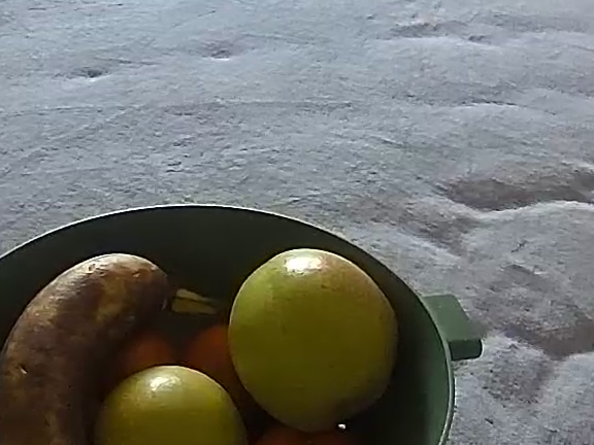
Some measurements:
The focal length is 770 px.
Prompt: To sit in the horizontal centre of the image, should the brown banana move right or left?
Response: Right.

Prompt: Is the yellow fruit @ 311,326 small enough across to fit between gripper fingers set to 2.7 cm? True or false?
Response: False.

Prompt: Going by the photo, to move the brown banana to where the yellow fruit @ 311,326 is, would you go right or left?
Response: Right.

